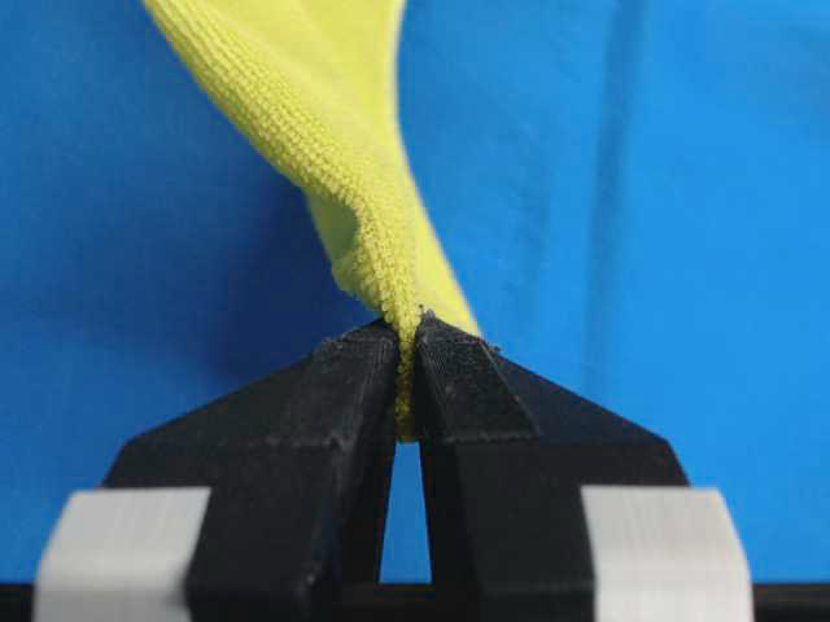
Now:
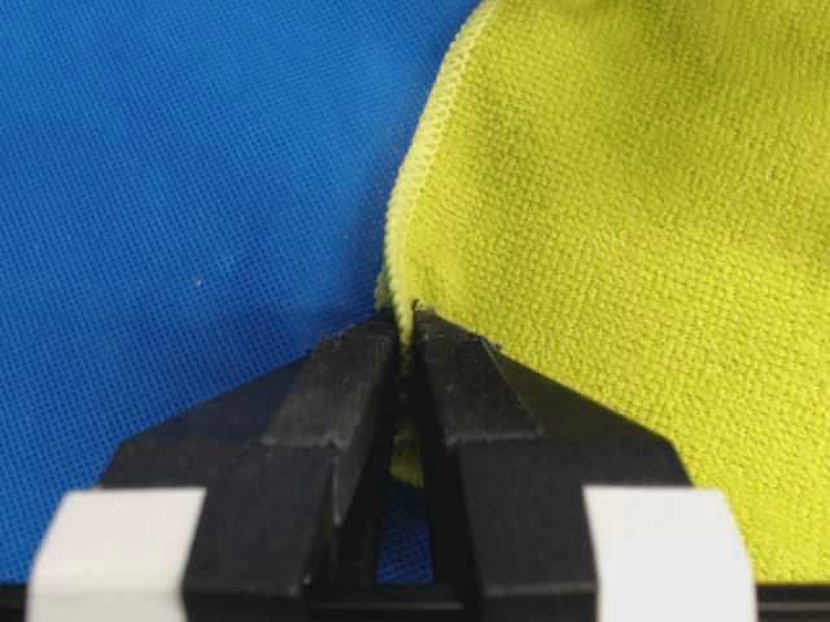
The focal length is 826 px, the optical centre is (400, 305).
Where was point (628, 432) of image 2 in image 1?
on the gripper
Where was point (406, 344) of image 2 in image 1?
moved
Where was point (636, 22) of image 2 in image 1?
out of view
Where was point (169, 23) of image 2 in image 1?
out of view
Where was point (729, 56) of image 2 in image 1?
out of view
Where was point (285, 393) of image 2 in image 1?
on the gripper
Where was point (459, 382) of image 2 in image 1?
on the gripper
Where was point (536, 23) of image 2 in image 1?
out of view
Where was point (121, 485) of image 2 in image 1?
on the gripper
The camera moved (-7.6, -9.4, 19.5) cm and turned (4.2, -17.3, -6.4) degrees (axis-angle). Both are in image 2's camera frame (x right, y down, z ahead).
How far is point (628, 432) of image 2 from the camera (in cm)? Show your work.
Match in image 1: it moves with the camera, so can't triangulate
Depth ≈ 9.8 cm
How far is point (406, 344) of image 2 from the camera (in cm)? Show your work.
Match in image 1: it moved, so can't triangulate
Depth ≈ 14.1 cm
